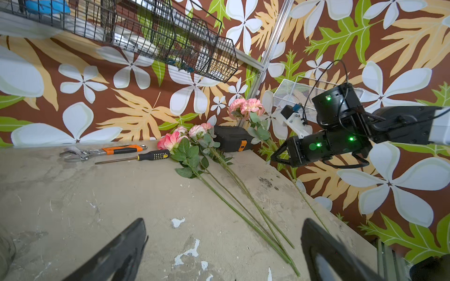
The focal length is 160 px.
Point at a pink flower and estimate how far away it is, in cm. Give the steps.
Position in the image: (197, 130)
Endpoints: (189, 131), (206, 130)
Apparent span = sqrt((206 - 189)^2 + (131 - 130)^2) = 17 px
Real span: about 6.9 cm
Depth = focal length * real span / apparent span = 160 * 6.9 / 17 = 64.9 cm
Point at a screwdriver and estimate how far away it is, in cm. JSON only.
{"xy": [157, 154], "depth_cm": 48.9}
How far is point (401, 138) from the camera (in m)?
0.25
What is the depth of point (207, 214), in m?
0.39
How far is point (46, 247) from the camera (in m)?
0.24
